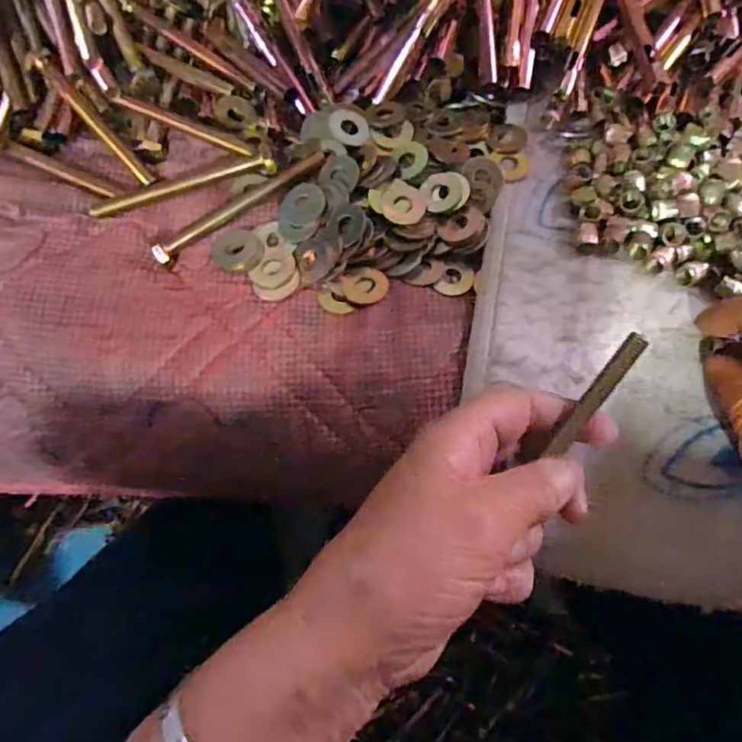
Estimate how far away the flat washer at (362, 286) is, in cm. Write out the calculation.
Edge pixels: (341, 285), (389, 285)
Actual size ≈ 2.6 cm
Size in the image = 389 - 341 = 48 px
Focal length ≈ 570 px
Depth = focal length × actual size / size in the image = 570 × 2.6 / 48 = 30.9 cm
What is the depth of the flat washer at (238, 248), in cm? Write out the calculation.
Edge pixels: (211, 249), (265, 249)
Actual size ≈ 2.9 cm
Size in the image = 265 - 211 = 54 px
Depth = focal length × actual size / size in the image = 570 × 2.9 / 54 = 30.6 cm
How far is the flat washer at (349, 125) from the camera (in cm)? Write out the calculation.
Edge pixels: (327, 127), (369, 127)
Actual size ≈ 2.4 cm
Size in the image = 369 - 327 = 42 px
Depth = focal length × actual size / size in the image = 570 × 2.4 / 42 = 32.6 cm
